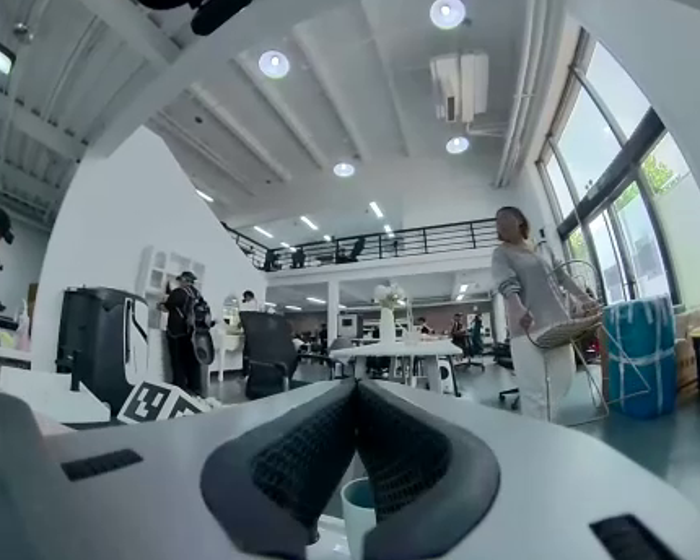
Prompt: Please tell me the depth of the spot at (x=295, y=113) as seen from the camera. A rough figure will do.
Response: 5.4 metres

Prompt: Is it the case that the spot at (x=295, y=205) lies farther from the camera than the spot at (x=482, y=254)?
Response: yes

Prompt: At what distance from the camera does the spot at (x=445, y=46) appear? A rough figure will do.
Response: 3.3 metres

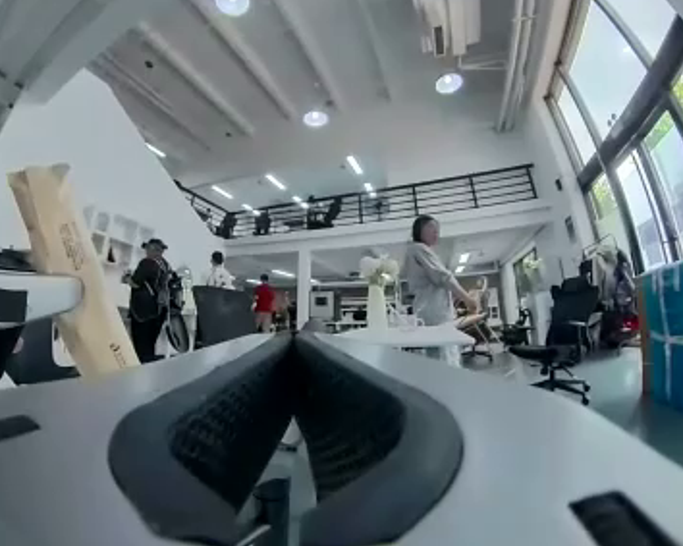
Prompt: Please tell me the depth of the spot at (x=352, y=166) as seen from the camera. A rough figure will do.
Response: 7.0 metres

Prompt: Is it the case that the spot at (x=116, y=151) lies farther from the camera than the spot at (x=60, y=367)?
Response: yes

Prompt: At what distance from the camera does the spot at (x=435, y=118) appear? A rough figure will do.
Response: 6.1 metres

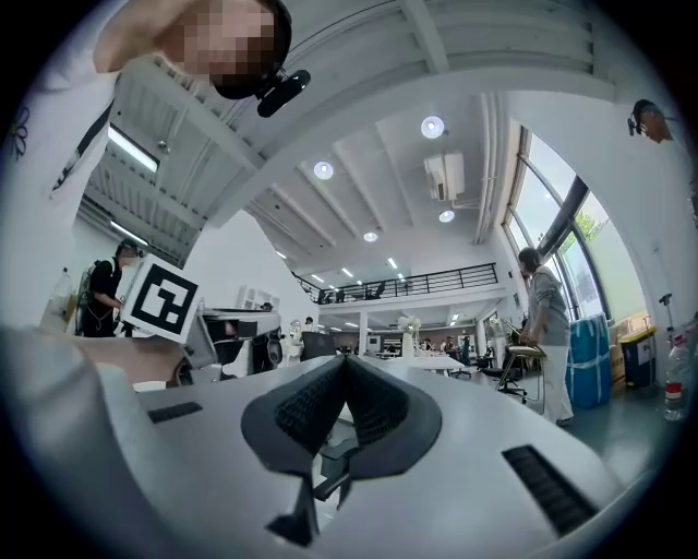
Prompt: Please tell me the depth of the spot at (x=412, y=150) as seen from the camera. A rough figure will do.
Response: 3.9 metres

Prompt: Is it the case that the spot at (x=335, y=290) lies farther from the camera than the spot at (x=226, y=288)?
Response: yes

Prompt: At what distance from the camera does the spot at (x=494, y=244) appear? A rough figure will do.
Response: 4.6 metres

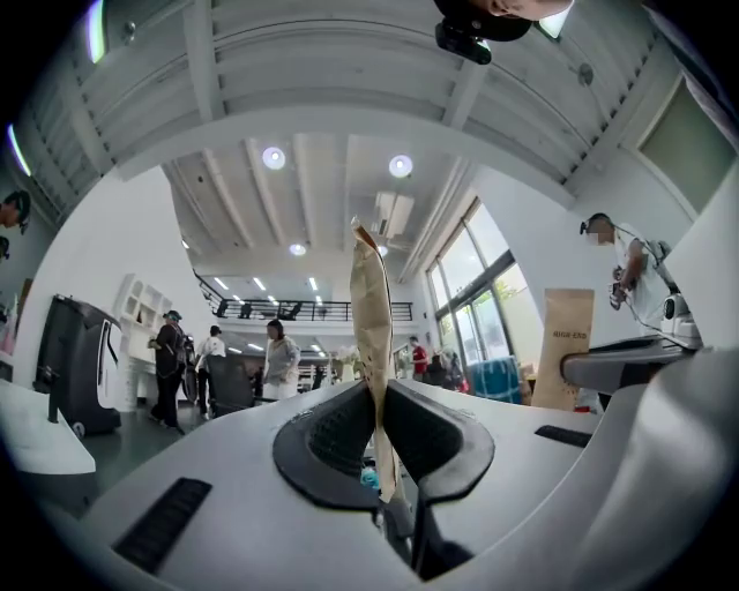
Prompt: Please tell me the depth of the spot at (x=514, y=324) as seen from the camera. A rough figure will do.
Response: 2.8 metres

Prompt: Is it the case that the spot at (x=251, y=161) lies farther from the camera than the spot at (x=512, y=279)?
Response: yes

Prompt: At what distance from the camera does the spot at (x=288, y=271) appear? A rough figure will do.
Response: 6.6 metres

